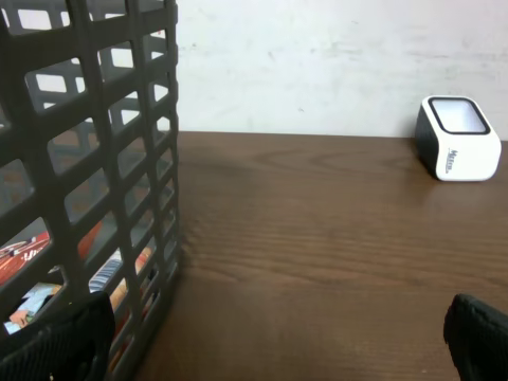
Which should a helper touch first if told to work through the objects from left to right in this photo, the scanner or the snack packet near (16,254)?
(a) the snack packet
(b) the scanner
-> a
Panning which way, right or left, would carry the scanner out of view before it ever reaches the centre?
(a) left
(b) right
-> a
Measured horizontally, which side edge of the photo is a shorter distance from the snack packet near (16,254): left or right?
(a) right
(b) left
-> b
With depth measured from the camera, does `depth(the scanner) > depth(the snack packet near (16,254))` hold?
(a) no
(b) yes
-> b
